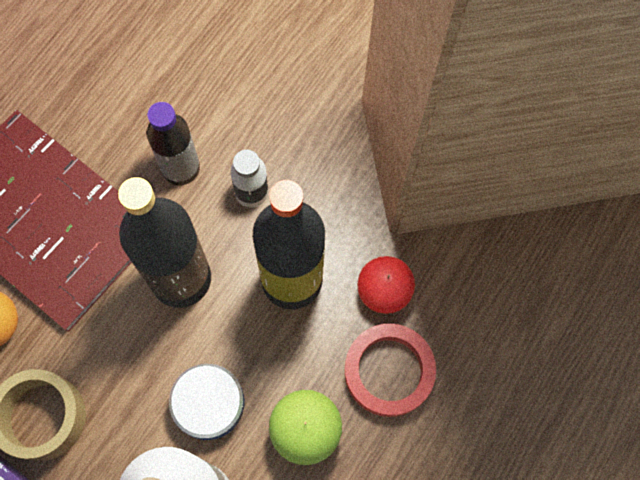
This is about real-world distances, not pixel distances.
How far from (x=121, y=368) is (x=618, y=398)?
59.4 centimetres

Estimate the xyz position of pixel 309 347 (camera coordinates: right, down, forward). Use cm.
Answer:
(-1.3, 13.0, 107.2)

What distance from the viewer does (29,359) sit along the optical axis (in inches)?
41.87

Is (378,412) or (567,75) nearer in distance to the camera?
(567,75)

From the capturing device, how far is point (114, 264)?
42.67 inches

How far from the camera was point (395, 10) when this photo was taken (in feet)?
2.737

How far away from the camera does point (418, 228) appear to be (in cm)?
110.9

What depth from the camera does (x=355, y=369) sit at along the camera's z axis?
1.041 m

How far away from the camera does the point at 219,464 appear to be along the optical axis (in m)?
1.030

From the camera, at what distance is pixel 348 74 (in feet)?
3.875

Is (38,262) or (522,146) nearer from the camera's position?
(522,146)

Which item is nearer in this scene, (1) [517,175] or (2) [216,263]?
(1) [517,175]

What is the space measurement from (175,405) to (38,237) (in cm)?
27.5

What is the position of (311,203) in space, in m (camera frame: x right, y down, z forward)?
(-0.011, -0.046, 1.127)

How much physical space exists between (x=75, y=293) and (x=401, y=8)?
532mm

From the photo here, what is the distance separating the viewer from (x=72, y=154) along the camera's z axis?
112.7cm

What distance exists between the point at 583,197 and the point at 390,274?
0.902 ft
